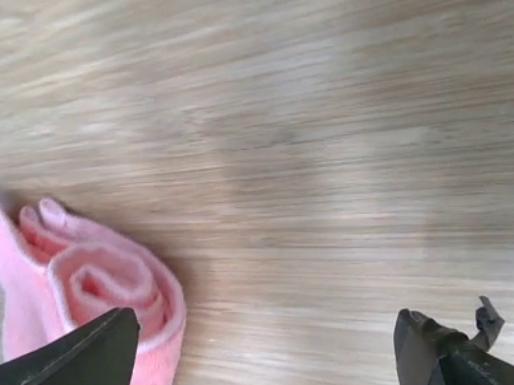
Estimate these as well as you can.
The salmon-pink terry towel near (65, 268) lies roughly eleven centimetres from the fingertips.
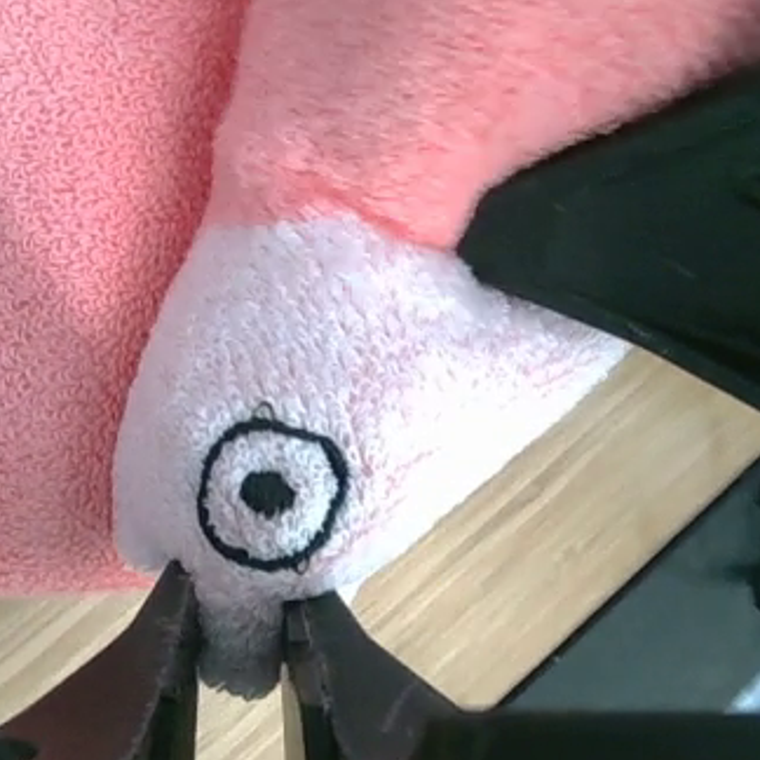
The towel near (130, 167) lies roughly seven centimetres from the fingertips.
